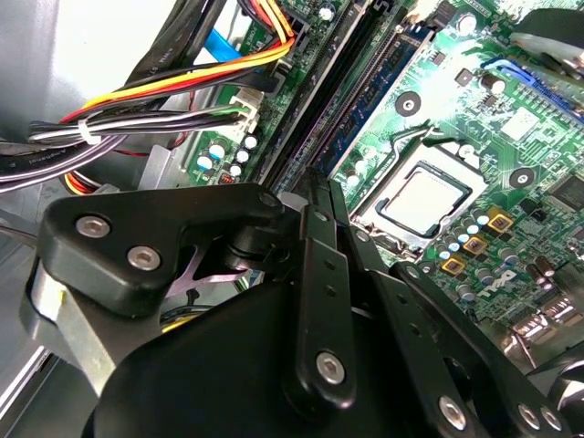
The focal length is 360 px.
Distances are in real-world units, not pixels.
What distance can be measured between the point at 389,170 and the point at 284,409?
0.484 ft

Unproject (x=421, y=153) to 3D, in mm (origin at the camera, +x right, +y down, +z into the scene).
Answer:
(65, -31, 180)

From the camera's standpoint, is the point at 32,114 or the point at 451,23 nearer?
the point at 451,23

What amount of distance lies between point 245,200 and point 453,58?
117 millimetres

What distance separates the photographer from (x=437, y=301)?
11.4 centimetres

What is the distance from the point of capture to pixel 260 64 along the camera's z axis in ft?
0.429

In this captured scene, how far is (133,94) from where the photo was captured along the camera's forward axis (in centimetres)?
12.5

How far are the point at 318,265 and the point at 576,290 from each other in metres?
0.207

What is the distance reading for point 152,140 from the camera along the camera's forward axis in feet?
0.664

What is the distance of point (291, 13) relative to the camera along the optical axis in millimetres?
140

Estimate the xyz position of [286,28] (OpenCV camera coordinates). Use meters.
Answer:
(-0.001, -0.067, 0.129)

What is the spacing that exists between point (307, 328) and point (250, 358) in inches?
0.49

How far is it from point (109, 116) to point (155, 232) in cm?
6.8

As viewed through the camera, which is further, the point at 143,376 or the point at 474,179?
the point at 474,179

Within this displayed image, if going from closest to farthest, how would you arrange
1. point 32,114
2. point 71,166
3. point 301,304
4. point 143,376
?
point 143,376
point 301,304
point 71,166
point 32,114

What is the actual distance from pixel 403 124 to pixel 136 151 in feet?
0.485

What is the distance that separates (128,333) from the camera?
0.070m

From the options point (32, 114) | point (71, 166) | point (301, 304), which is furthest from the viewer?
point (32, 114)

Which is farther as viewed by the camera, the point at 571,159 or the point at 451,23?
the point at 571,159

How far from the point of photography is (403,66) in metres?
0.159

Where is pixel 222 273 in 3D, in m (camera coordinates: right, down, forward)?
(-0.022, 0.018, 0.115)

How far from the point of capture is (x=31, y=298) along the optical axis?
0.081m

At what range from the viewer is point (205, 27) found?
0.118 m
